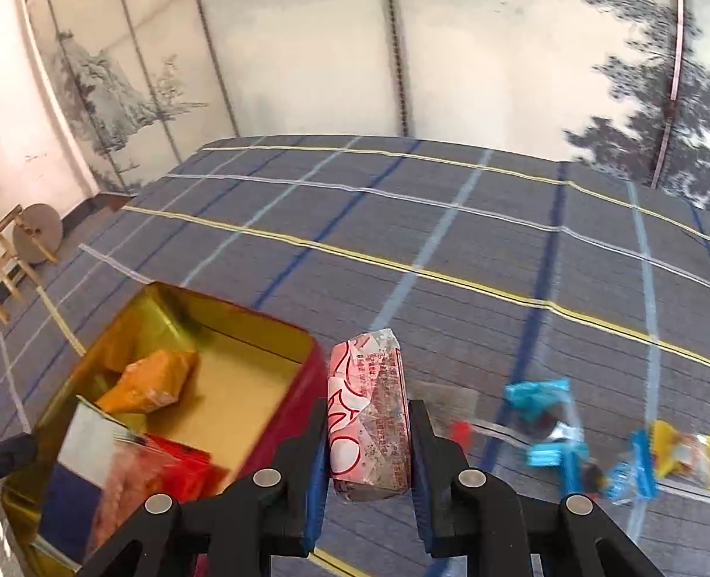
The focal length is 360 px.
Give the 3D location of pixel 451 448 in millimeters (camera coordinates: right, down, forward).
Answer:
(26, 42, 86)

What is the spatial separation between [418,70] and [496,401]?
1.997 feet

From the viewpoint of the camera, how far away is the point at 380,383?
0.339ft

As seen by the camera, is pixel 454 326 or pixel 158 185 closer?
pixel 454 326

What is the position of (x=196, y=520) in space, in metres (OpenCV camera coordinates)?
(-0.036, 0.051, 0.063)

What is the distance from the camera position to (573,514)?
0.056 meters

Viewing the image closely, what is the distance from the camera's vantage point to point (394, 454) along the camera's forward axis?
0.298 feet

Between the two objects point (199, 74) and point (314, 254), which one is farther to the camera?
point (199, 74)

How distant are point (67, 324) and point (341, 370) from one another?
0.414 metres

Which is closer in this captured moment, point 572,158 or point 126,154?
point 572,158

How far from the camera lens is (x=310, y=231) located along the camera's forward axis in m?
0.361

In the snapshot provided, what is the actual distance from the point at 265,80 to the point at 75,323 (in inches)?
26.93

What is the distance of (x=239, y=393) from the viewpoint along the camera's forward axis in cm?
23.3

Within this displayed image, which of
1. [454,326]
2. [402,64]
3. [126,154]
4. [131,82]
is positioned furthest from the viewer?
[126,154]

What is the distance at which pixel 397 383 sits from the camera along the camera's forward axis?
104 mm

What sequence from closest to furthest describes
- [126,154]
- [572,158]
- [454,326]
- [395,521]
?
[395,521]
[454,326]
[572,158]
[126,154]

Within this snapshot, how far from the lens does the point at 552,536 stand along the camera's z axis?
5.6cm

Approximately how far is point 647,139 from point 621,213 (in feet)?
0.842

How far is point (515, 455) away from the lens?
17.2cm

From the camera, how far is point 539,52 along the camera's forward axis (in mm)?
430

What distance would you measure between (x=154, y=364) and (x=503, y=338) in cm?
24.4

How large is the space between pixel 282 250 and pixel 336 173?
16.4cm

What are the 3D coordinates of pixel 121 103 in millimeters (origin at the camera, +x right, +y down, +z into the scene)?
(-957, -780, 1104)
